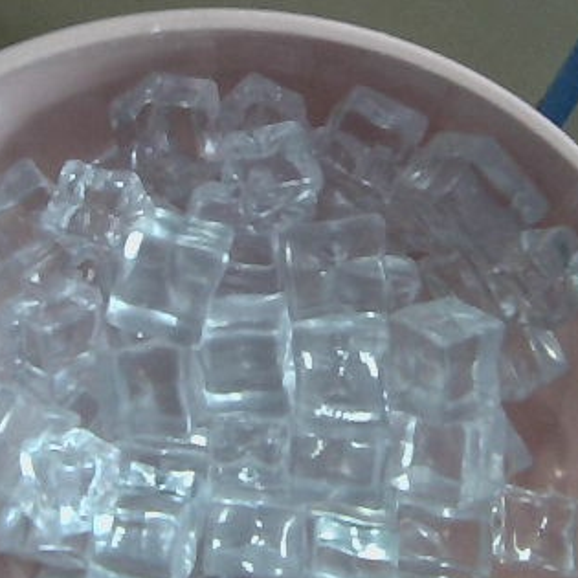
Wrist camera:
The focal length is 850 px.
Want the ice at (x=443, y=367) farther from the image centre? Push it from which side, right or left?
left

Would shoving the ice rightward bring it closer to the middle of the picture?
no

